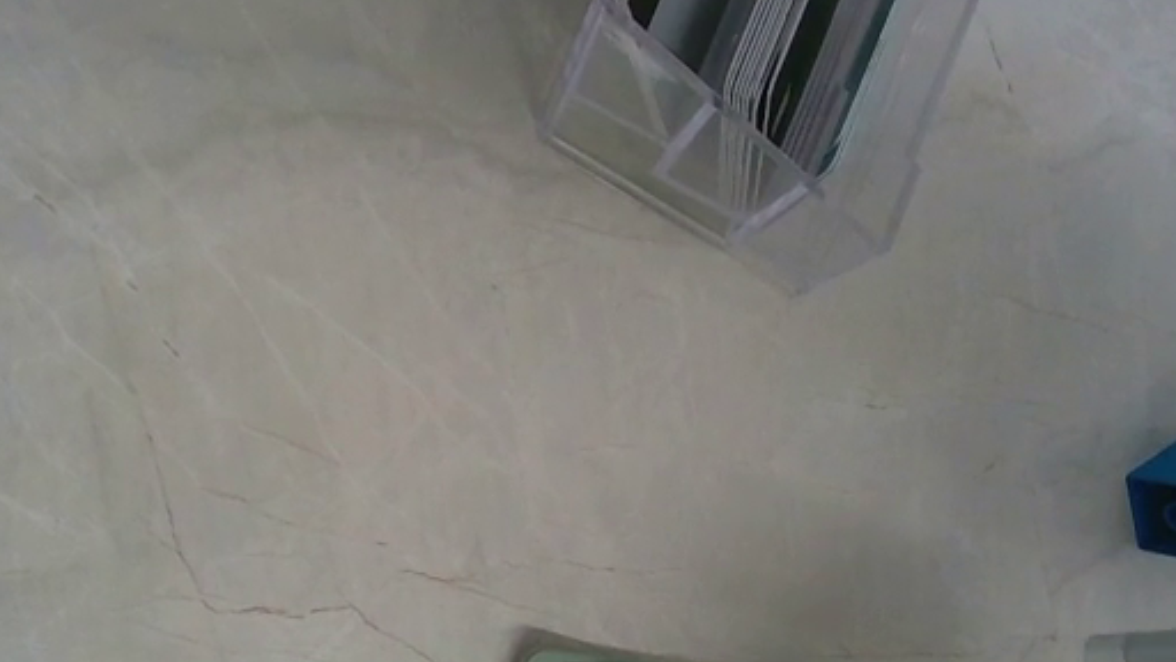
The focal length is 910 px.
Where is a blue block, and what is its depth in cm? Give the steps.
Location: (1170, 486)
Edges: (1166, 449), (1166, 552)
Apparent size = 552 - 449 = 103 px
Actual size ≈ 3.8 cm
Depth = focal length · actual size / apparent size = 910 · 3.8 / 103 = 33.6 cm
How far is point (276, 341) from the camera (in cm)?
21.1
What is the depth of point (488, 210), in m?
0.23
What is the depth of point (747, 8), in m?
0.18
